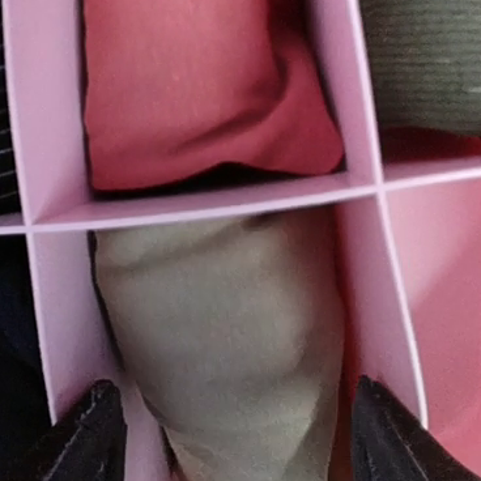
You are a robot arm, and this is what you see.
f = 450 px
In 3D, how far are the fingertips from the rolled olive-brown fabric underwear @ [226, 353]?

around 1.6 centimetres

